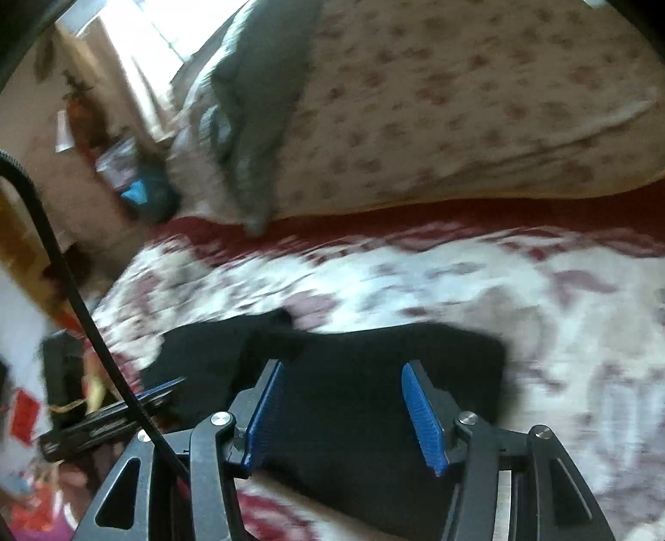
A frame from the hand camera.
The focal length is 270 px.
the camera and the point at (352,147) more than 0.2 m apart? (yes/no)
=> yes
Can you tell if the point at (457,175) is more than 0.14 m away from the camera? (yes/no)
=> yes
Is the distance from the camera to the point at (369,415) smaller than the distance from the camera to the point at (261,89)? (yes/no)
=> yes
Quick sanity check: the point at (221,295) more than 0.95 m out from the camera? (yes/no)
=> no
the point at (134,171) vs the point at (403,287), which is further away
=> the point at (134,171)
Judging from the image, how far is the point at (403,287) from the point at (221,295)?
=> approx. 0.326 m
